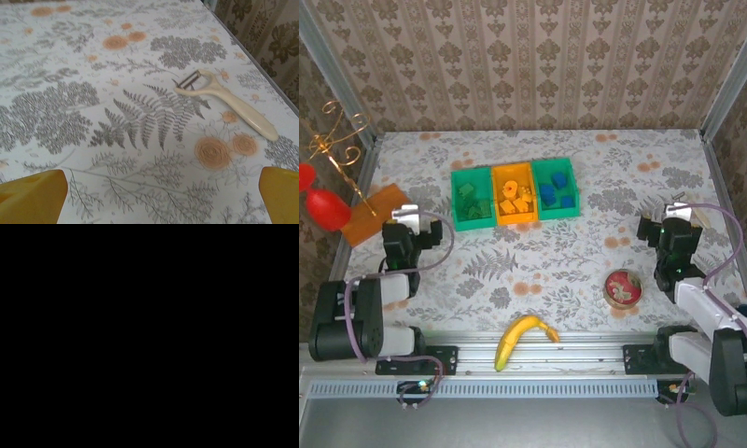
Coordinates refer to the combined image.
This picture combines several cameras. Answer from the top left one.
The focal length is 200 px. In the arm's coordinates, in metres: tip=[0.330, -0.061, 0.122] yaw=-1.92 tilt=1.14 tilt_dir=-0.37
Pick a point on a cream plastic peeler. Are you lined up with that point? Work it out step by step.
Cream plastic peeler: at (234, 105)
Going straight down, the gripper lands at: (158, 220)
Gap right in the picture ≈ 0.097 m
Gap up in the picture ≈ 0.123 m
Picture right, in the arm's axes = (cos(yaw), sin(yaw)) = (cos(-1.92), sin(-1.92)) = (-0.342, -0.940)
Picture up, in the arm's axes = (-sin(yaw), cos(yaw)) = (0.940, -0.342)
Move = gap right × picture right + gap up × picture up = 0.097 × (-0.342, -0.940) + 0.123 × (0.940, -0.342) = (0.082, -0.133) m
New position = tip + move = (0.330, -0.061) + (0.082, -0.133) = (0.412, -0.194) m
Length of the move = √(0.082² + (-0.133)²) = 0.156 m
Lined up (within 0.02 m)? 0.156 ≥ 0.02, so no
